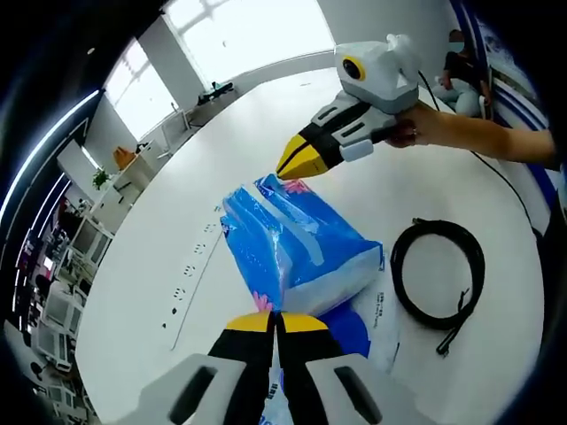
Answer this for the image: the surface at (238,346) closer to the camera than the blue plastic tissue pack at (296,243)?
yes

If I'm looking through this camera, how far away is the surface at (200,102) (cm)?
roughly 186.7 centimeters

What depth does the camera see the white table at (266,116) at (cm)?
roughly 60.3 centimeters

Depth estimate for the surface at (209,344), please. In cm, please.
roughly 19.1 centimeters

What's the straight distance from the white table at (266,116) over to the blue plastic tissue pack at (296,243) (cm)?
roughly 63.7 centimeters

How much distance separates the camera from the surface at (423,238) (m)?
roughly 0.175 meters

